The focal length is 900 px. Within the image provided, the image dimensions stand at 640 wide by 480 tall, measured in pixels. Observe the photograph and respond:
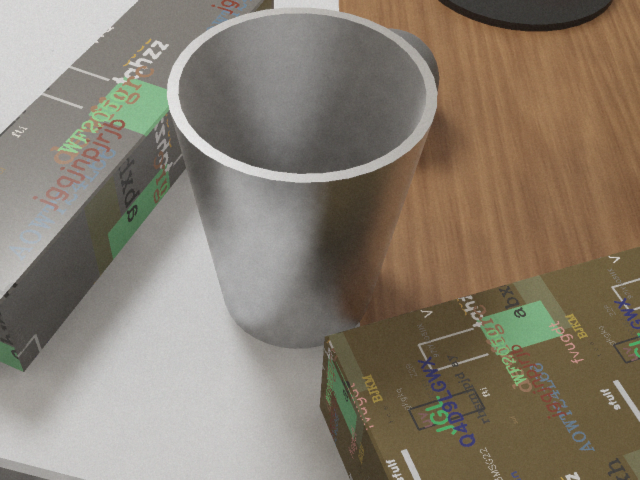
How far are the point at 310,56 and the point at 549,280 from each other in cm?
9.9

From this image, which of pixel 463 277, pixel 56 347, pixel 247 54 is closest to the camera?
pixel 247 54

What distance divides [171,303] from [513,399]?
12.4cm

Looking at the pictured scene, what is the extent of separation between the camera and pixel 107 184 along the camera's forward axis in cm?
29.4

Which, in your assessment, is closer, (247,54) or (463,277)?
(247,54)

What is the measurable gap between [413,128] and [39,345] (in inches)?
5.44

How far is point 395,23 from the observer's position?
41.5 centimetres

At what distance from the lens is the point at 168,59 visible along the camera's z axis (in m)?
0.335

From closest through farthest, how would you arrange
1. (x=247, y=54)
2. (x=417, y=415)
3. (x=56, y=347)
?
(x=417, y=415), (x=247, y=54), (x=56, y=347)

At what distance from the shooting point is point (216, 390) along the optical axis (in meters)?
0.285

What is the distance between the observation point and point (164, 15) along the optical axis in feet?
1.158

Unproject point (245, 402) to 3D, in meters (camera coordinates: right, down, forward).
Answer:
(-0.023, 0.051, 0.282)

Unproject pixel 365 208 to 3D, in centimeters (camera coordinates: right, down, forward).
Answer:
(1.2, -0.8, 23.8)

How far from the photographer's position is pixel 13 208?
28.3 centimetres

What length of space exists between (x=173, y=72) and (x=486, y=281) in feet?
0.446

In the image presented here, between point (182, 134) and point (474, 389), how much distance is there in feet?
0.337

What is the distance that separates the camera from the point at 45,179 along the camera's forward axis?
0.959 feet

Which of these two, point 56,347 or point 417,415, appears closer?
point 417,415

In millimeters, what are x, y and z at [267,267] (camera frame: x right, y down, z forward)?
(-15, 8, 256)

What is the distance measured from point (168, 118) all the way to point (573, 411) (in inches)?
6.73

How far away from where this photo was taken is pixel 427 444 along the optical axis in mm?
230

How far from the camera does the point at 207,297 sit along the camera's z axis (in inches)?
12.15
